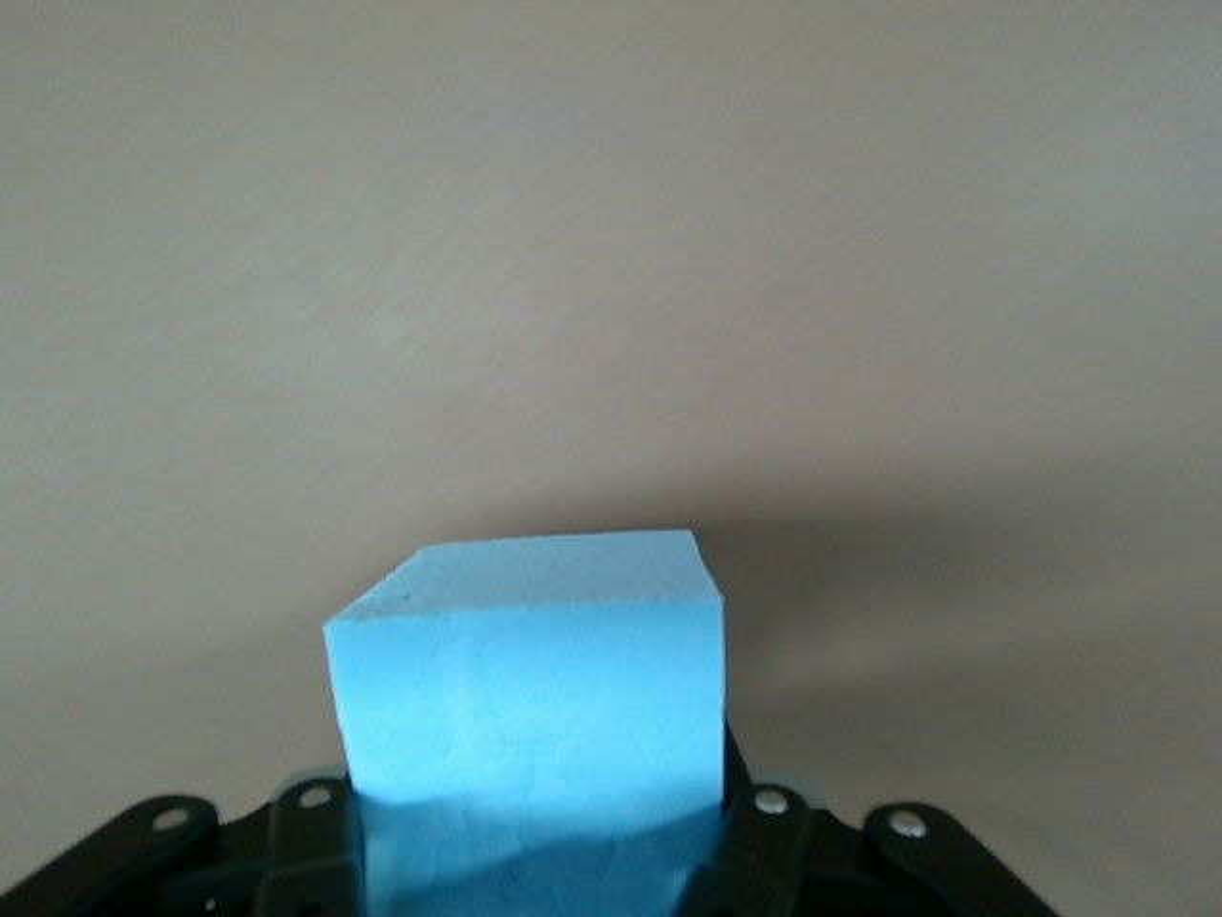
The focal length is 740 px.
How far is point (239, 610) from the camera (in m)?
0.174
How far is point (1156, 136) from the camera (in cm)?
17.1
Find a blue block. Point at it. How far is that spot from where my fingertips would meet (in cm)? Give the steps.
Where the fingertips would meet: pixel (567, 730), depth ≈ 16.4 cm
Blue block: pixel (527, 686), depth ≈ 10.9 cm
Ahead = object depth − fingertip depth = 10.9 − 16.4 = -5.5 cm
Right of the fingertips ≈ -0.2 cm
Down from the fingertips ≈ -2.7 cm
Total distance = √(ahead² + right² + down²) = √((-5.5)² + (-0.2)² + (-2.7)²) = 6.1 cm
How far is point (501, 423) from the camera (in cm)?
17.2
